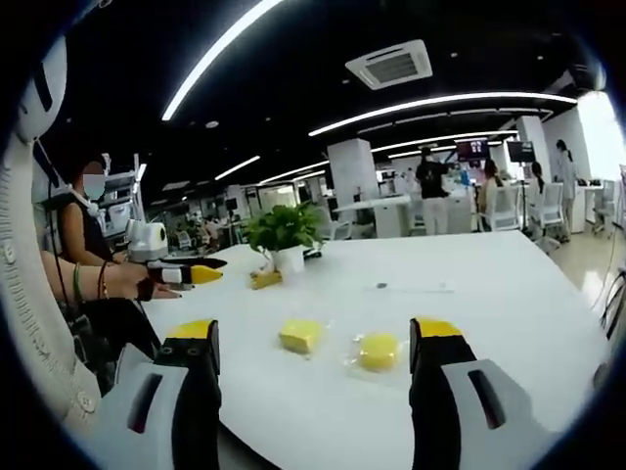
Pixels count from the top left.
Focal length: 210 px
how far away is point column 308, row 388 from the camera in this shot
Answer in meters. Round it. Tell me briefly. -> Measured from the camera, point column 308, row 388 is 0.30 meters away.
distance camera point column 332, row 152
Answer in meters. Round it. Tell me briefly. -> The distance from the camera to point column 332, row 152 is 5.88 meters.
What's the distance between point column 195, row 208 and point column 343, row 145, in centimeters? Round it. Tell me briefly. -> Between point column 195, row 208 and point column 343, row 145, the distance is 493 centimeters.
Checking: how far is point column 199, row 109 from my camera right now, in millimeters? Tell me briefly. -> Point column 199, row 109 is at a depth of 2344 millimeters.
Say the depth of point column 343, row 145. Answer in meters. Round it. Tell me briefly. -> The distance between the lens and point column 343, row 145 is 5.71 meters.
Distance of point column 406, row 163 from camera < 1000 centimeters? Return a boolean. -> true
